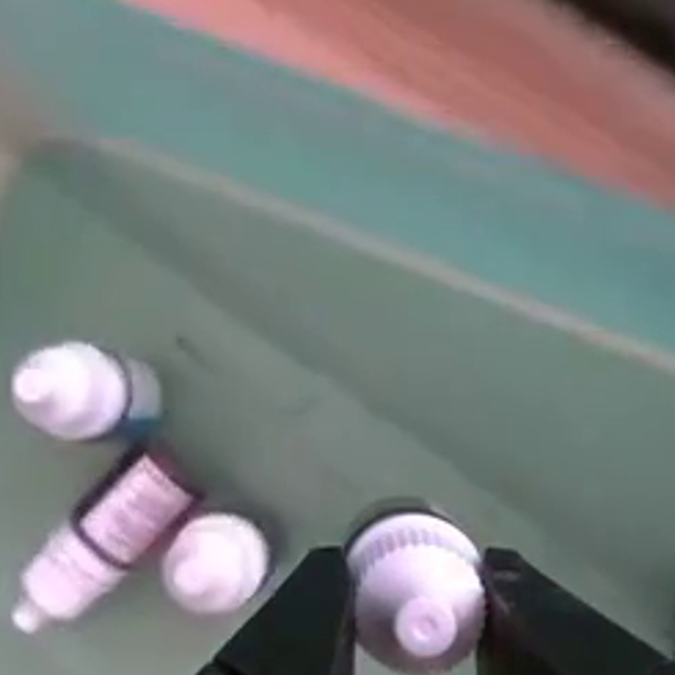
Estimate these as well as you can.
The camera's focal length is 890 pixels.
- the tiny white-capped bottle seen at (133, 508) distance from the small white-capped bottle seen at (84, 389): 31 millimetres
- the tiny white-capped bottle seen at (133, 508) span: 50 millimetres
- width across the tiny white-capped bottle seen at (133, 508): 16 millimetres
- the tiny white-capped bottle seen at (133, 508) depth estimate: 185 millimetres
